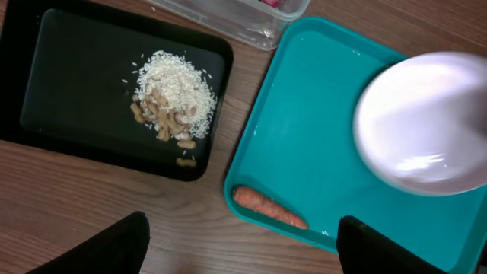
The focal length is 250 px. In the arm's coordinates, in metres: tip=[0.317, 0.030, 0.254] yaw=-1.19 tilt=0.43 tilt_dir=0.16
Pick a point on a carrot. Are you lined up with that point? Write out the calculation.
Carrot: pixel (247, 197)
Where the gripper would land: (225, 154)
Error right in the picture ≈ 0.030 m
Error up in the picture ≈ -0.055 m
Picture right, in the arm's axes = (cos(yaw), sin(yaw)) = (cos(-1.19), sin(-1.19)) = (0.372, -0.928)
Picture up, in the arm's axes = (-sin(yaw), cos(yaw)) = (0.928, 0.372)
Move = error right · picture right + error up · picture up = 0.030 · (0.372, -0.928) + (-0.055) · (0.928, 0.372) = (-0.040, -0.048) m
Goal = tip + move = (0.317, 0.030) + (-0.040, -0.048) = (0.277, -0.018) m
Length of the move = √((-0.040)² + (-0.048)²) = 0.062 m
Lined up (within 0.02 m)? 0.062 ≥ 0.02, so no
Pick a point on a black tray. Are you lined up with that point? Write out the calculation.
Black tray: pixel (73, 42)
Where the gripper would land: (225, 154)
Error right in the picture ≈ -0.205 m
Error up in the picture ≈ 0.152 m
Picture right, in the arm's axes = (cos(yaw), sin(yaw)) = (cos(-1.19), sin(-1.19)) = (0.372, -0.928)
Picture up, in the arm's axes = (-sin(yaw), cos(yaw)) = (0.928, 0.372)
Move = error right · picture right + error up · picture up = -0.205 · (0.372, -0.928) + 0.152 · (0.928, 0.372) = (0.065, 0.247) m
Goal = tip + move = (0.317, 0.030) + (0.065, 0.247) = (0.382, 0.277) m
Length of the move = √(0.065² + 0.247²) = 0.255 m
Lined up (within 0.02 m)? 0.255 ≥ 0.02, so no
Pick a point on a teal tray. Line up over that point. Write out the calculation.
Teal tray: pixel (298, 163)
Where the gripper would land: (225, 154)
Error right in the picture ≈ 0.108 m
Error up in the picture ≈ -0.013 m
Picture right, in the arm's axes = (cos(yaw), sin(yaw)) = (cos(-1.19), sin(-1.19)) = (0.372, -0.928)
Picture up, in the arm's axes = (-sin(yaw), cos(yaw)) = (0.928, 0.372)
Move = error right · picture right + error up · picture up = 0.108 · (0.372, -0.928) + (-0.013) · (0.928, 0.372) = (0.028, -0.105) m
Goal = tip + move = (0.317, 0.030) + (0.028, -0.105) = (0.345, -0.075) m
Length of the move = √(0.028² + (-0.105)²) = 0.109 m
Lined up before the move (within 0.02 m)? 0.109 ≥ 0.02, so no
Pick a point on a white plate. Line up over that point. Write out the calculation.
White plate: pixel (420, 126)
Where the gripper would land: (225, 154)
Error right in the picture ≈ 0.293 m
Error up in the picture ≈ 0.043 m
Picture right, in the arm's axes = (cos(yaw), sin(yaw)) = (cos(-1.19), sin(-1.19)) = (0.372, -0.928)
Picture up, in the arm's axes = (-sin(yaw), cos(yaw)) = (0.928, 0.372)
Move = error right · picture right + error up · picture up = 0.293 · (0.372, -0.928) + 0.043 · (0.928, 0.372) = (0.149, -0.256) m
Goal = tip + move = (0.317, 0.030) + (0.149, -0.256) = (0.466, -0.226) m
Length of the move = √(0.149² + (-0.256)²) = 0.296 m
Lined up before the move (within 0.02 m)? 0.296 ≥ 0.02, so no
